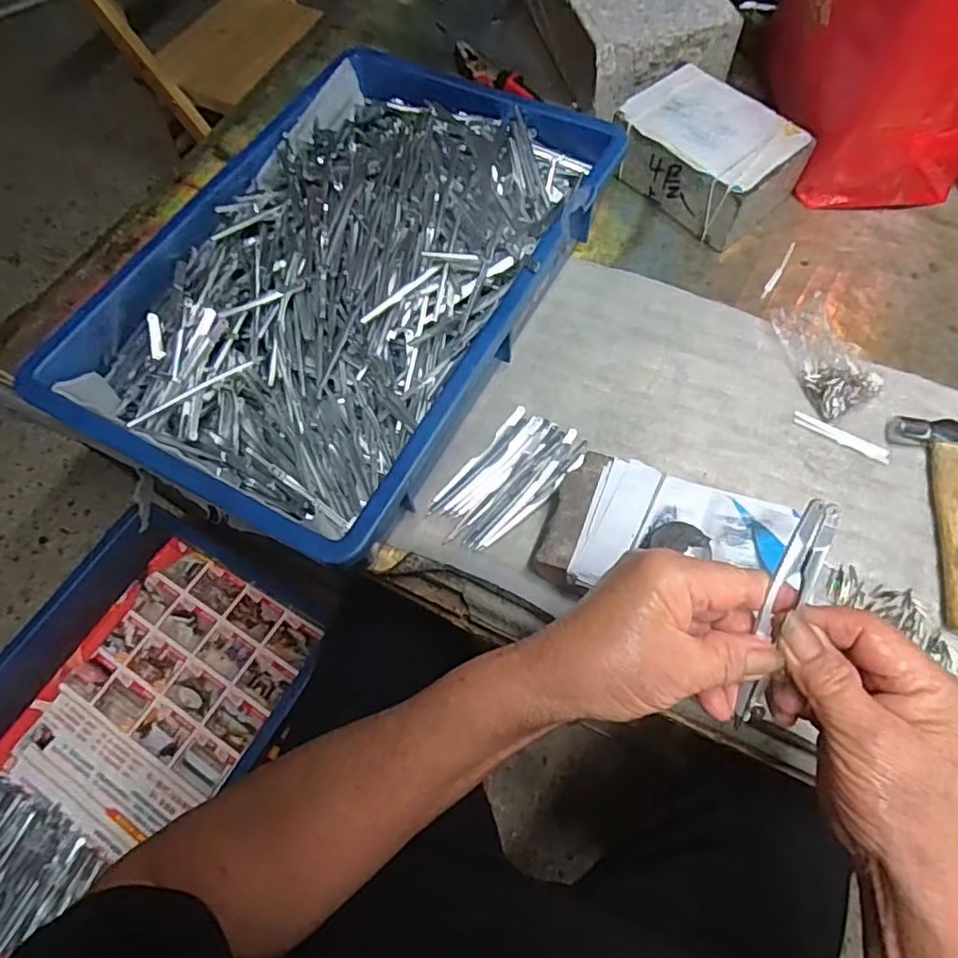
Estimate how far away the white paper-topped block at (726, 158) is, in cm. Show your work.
Edges: (630, 97), (777, 206)
True size ~ 16.5 cm
Apparent size = sqrt((777 - 630)**2 + (206 - 97)**2) = 183 px
Focal length ~ 610 px
Distance from the camera = focal length * true size / apparent size = 610 * 16.5 / 183 = 55.0 cm
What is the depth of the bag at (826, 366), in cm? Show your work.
Edges: (779, 307), (846, 415)
True size ~ 9.9 cm
Apparent size = sqrt((846 - 779)**2 + (415 - 307)**2) = 127 px
Distance from the camera = focal length * true size / apparent size = 610 * 9.9 / 127 = 47.6 cm
